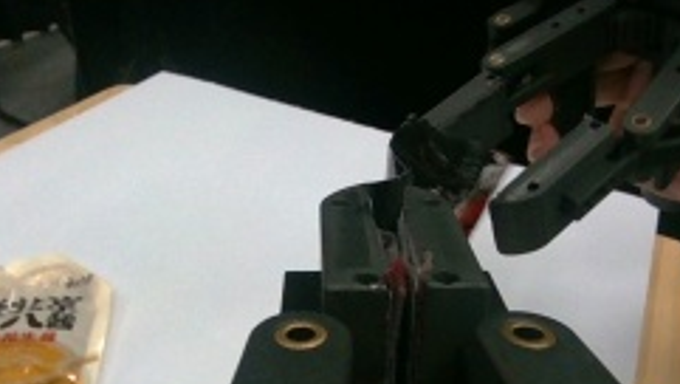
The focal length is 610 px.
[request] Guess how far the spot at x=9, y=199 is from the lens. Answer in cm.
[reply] 45.3cm
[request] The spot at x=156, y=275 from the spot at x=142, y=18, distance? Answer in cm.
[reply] 124.5cm
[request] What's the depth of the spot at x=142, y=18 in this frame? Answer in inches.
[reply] 58.5in
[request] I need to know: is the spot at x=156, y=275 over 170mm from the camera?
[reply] Yes
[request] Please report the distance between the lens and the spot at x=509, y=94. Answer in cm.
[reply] 21.6cm
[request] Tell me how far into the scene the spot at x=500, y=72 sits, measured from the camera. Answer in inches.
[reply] 8.3in
